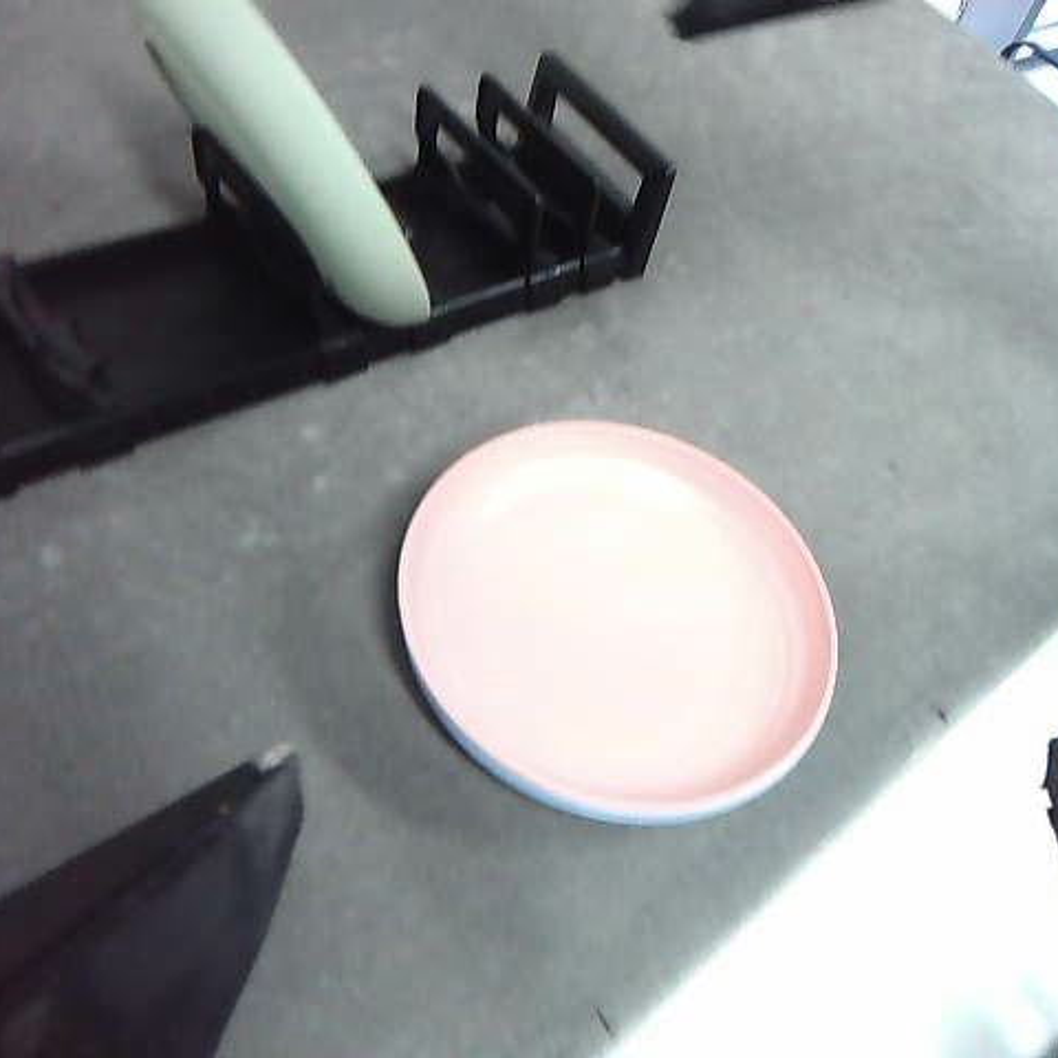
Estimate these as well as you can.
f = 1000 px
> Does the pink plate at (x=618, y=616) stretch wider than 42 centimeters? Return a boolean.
False
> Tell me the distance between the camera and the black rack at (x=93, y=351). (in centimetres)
47.5
